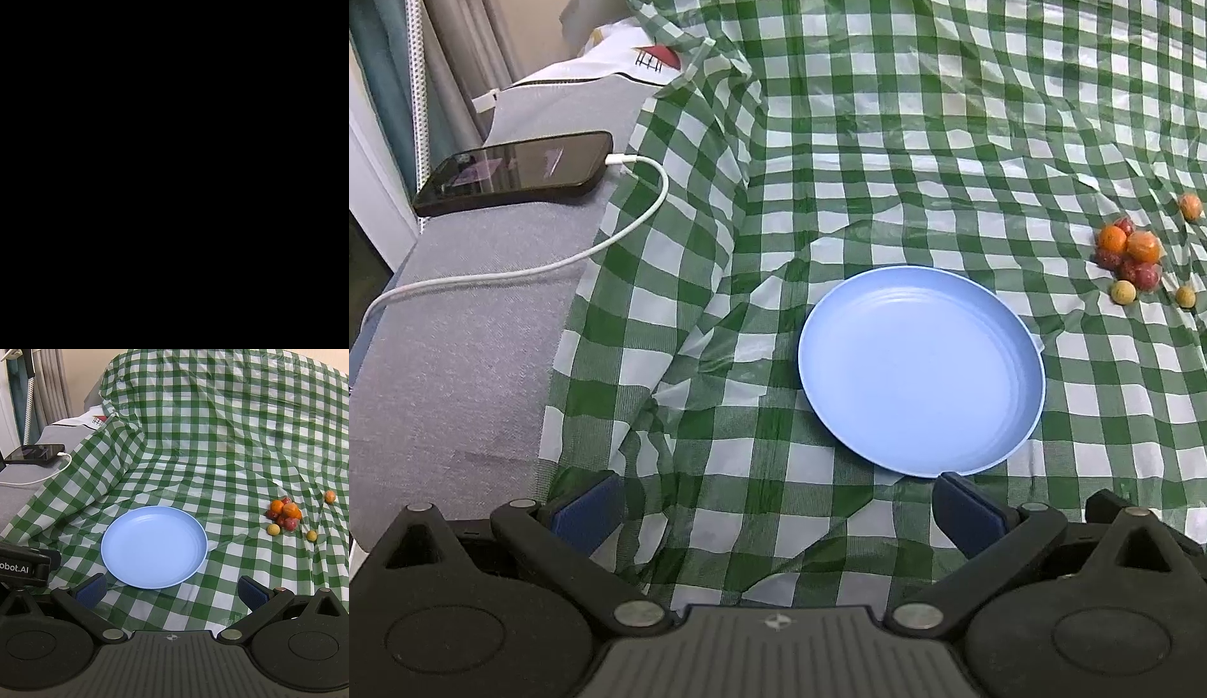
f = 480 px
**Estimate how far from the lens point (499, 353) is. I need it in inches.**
Approx. 9.0 in

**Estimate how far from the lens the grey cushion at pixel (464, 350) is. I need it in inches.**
Approx. 8.7 in

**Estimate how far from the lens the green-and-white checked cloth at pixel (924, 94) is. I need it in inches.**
Approx. 22.0 in

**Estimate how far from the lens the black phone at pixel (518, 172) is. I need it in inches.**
Approx. 11.6 in

